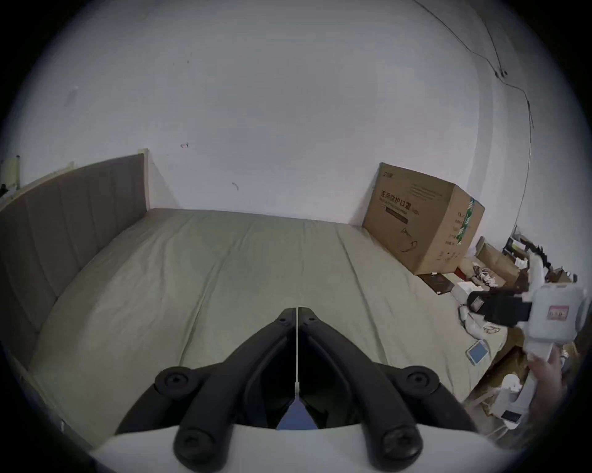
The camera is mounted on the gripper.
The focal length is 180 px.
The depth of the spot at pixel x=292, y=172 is 998 mm.
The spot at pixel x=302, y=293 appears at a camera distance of 523 mm.
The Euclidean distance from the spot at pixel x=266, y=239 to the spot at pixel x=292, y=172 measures 458 mm.
